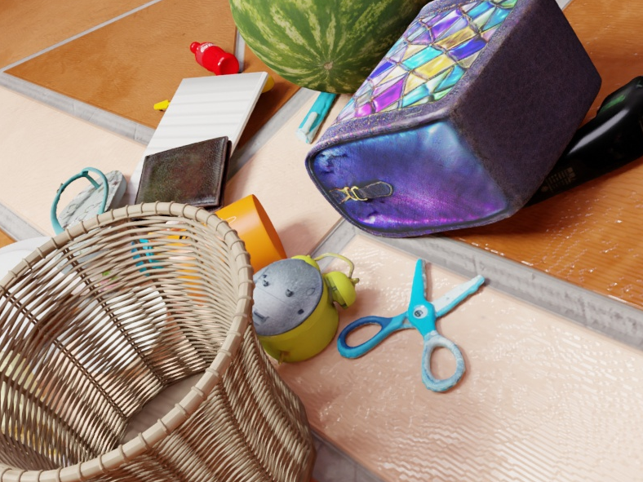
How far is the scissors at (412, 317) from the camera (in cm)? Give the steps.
Edges: (338, 334), (465, 369)
True size across the view ≈ 10.8 cm
Apparent size = √((465 - 338)² + (369 - 334)²) = 132 px
Focal length ≈ 750 px
Distance = focal length · true size / apparent size = 750 · 10.8 / 132 = 61.4 cm
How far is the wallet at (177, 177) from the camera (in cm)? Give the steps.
Edges: (141, 173), (225, 173)
True size across the view ≈ 9.8 cm
Apparent size = 225 - 141 = 84 px
Distance = focal length · true size / apparent size = 750 · 9.8 / 84 = 87.5 cm
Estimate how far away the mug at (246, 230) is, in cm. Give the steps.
Edges: (178, 272), (271, 223)
True size across the view ≈ 10.6 cm
Apparent size = √((271 - 178)² + (272 - 223)²) = 105 px
Distance = focal length · true size / apparent size = 750 · 10.6 / 105 = 75.7 cm
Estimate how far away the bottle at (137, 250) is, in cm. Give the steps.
Edges: (61, 267), (162, 261)
True size across the view ≈ 11.1 cm
Apparent size = √((162 - 61)² + (267 - 261)²) = 101 px
Distance = focal length · true size / apparent size = 750 · 11.1 / 101 = 82.4 cm
